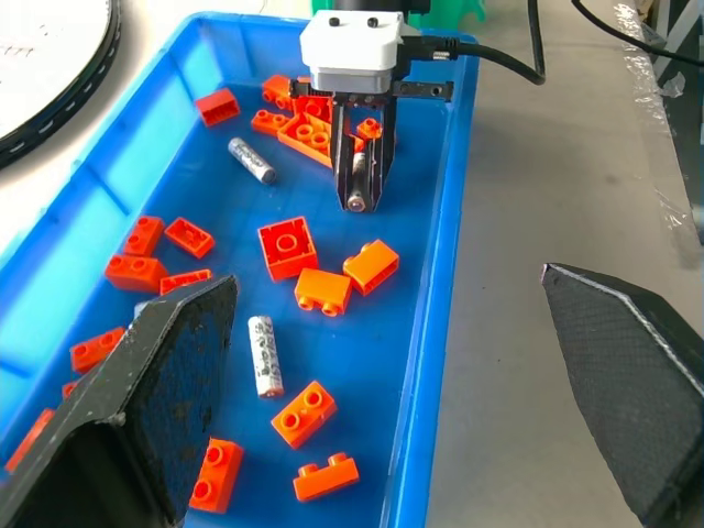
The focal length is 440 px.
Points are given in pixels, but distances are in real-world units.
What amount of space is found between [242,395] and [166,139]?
20.3 centimetres

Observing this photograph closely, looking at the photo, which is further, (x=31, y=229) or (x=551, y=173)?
(x=551, y=173)

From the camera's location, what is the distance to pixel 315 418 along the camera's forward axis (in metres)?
0.209

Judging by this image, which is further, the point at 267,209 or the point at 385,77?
the point at 267,209

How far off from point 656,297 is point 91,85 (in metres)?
0.448

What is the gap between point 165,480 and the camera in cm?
6.4

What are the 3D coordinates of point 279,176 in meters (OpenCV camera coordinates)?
(-0.052, -0.065, 0.316)

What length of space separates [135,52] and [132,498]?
462 mm

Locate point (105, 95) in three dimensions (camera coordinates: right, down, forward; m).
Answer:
(-0.219, -0.151, 0.382)

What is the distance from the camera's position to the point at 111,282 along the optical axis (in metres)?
0.266

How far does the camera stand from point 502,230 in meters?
0.286

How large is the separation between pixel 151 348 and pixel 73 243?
231mm

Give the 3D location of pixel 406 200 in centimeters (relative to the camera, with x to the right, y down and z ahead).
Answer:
(3.7, -4.4, 29.9)

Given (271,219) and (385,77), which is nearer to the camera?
(385,77)

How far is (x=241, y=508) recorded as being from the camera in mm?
201

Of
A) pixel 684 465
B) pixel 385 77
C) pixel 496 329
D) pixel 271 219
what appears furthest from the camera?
pixel 271 219

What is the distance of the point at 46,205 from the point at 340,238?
0.167 meters

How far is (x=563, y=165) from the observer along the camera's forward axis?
0.319m

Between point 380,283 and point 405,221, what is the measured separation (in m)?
0.052

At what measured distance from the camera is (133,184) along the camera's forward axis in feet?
0.960

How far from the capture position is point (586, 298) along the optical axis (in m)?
0.083

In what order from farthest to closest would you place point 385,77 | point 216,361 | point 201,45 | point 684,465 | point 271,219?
1. point 201,45
2. point 271,219
3. point 385,77
4. point 216,361
5. point 684,465

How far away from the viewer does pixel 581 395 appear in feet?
0.282
